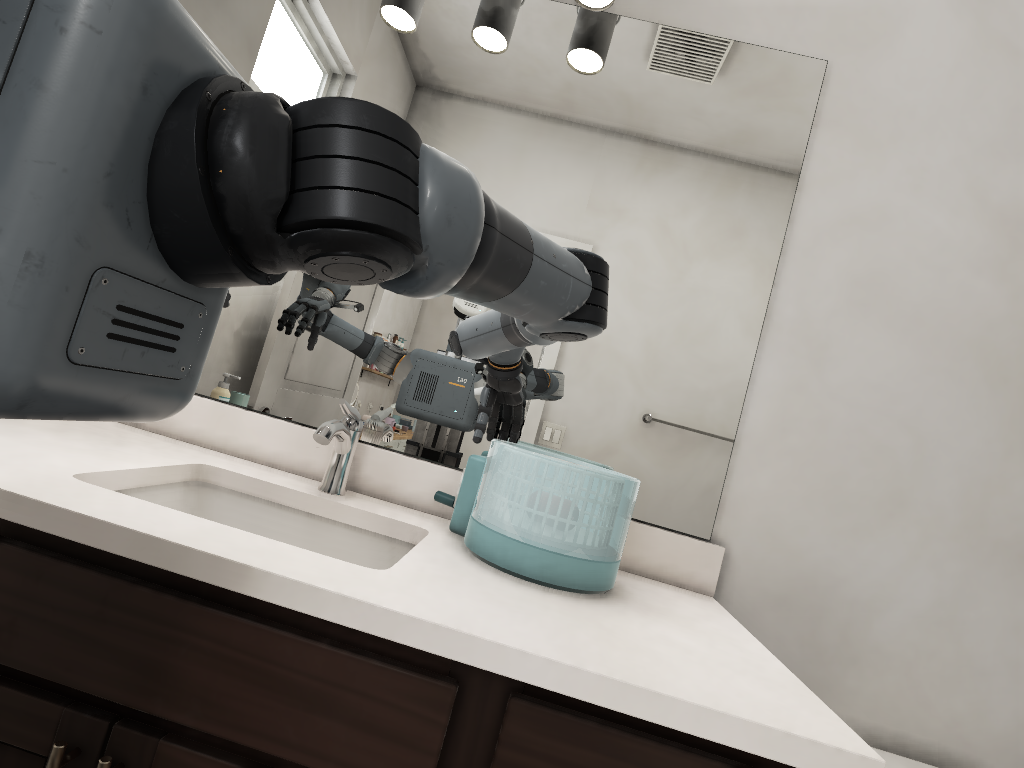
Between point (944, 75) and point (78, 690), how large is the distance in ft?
6.020

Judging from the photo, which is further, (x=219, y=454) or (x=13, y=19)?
(x=219, y=454)

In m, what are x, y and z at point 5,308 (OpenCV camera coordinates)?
(-0.230, -0.034, 0.250)

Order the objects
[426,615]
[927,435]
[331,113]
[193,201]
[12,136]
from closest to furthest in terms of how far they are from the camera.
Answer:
[12,136], [193,201], [331,113], [426,615], [927,435]

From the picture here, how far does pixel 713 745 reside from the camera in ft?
1.939

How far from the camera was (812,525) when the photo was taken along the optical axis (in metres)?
1.114

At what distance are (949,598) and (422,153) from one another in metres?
1.306

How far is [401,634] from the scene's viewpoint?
0.581 meters

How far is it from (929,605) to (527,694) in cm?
94.7

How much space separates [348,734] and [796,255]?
3.816ft

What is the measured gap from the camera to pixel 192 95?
0.301 metres

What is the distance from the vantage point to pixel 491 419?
109.2cm

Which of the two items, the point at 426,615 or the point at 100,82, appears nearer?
the point at 100,82

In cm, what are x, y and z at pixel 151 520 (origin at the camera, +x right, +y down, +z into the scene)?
(-42.4, 16.1, 64.8)

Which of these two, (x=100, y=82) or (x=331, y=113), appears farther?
(x=331, y=113)

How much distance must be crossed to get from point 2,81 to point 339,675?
0.573 metres

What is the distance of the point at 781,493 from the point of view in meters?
1.122

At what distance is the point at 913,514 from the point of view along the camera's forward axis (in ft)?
3.628

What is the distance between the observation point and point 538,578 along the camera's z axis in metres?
0.828

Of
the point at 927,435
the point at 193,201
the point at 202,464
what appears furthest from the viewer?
the point at 927,435

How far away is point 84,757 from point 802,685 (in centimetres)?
84.8

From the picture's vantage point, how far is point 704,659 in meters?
0.702

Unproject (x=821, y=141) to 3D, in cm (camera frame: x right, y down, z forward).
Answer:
(66.5, -52.1, 118.4)
